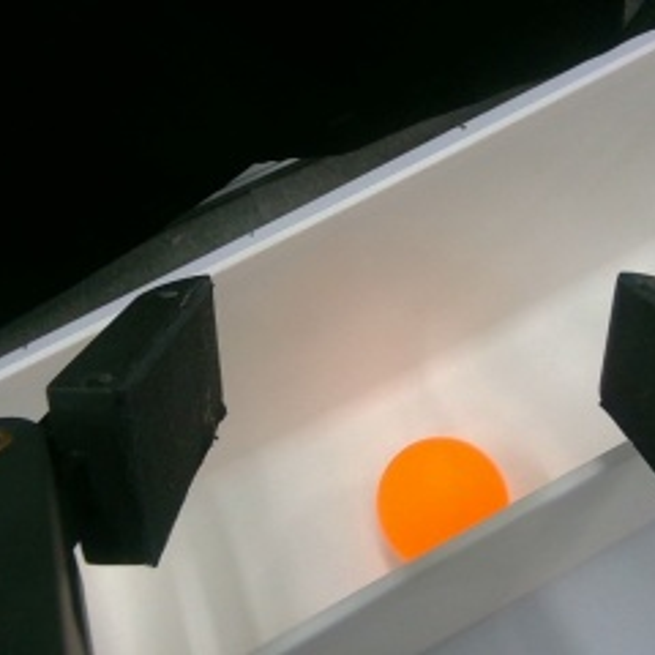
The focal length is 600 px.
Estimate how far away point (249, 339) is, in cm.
18.6
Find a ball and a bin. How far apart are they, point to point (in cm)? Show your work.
Ball: pixel (443, 498), depth ≈ 20.7 cm
Bin: pixel (558, 260), depth ≈ 22.3 cm
Difference across the image ≈ 9.6 cm
Depth difference = 22.3 − 20.7 = 1.6 cm
Straight-line distance = √(difference across the image² + depth difference²) = √(9.6² + 1.6²) = 9.7 cm
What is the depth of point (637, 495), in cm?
13.7
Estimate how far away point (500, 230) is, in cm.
19.9
